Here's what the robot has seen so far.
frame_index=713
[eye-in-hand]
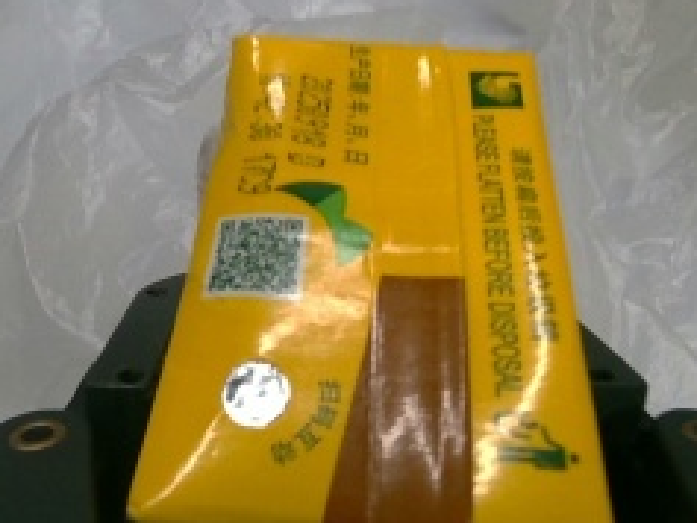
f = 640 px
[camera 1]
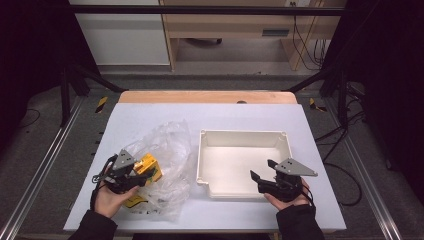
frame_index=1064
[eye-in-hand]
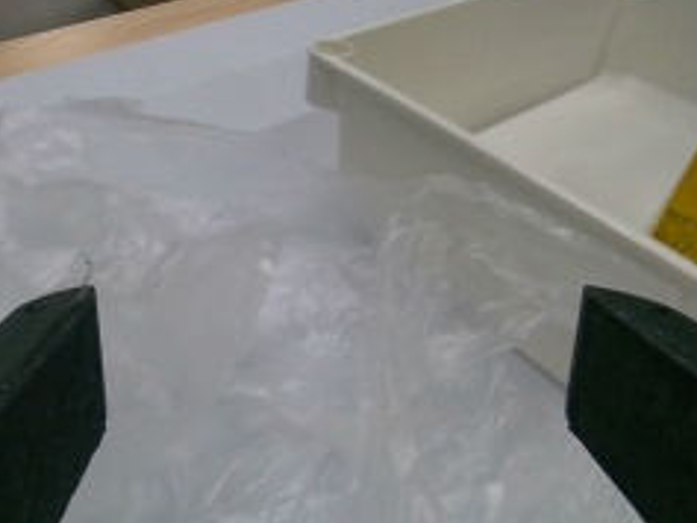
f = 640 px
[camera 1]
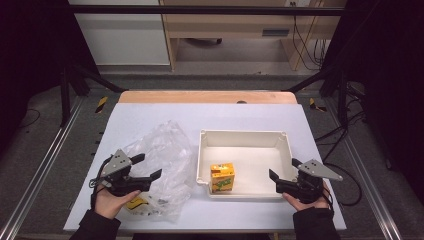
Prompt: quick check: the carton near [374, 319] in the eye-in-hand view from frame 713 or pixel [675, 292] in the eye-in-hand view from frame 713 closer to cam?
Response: carton near [374, 319] in the eye-in-hand view from frame 713

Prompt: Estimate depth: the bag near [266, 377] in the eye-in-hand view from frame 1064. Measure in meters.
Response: 0.235

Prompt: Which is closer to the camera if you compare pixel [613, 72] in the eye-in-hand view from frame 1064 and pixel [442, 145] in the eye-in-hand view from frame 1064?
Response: pixel [442, 145] in the eye-in-hand view from frame 1064

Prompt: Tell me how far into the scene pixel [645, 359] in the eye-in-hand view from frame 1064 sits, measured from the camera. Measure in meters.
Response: 0.086

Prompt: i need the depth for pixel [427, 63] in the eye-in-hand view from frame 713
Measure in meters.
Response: 0.081

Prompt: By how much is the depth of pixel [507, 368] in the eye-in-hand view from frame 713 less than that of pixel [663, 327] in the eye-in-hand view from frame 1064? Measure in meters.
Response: 0.026

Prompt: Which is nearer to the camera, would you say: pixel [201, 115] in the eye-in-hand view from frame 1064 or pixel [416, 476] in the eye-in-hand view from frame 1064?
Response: pixel [416, 476] in the eye-in-hand view from frame 1064

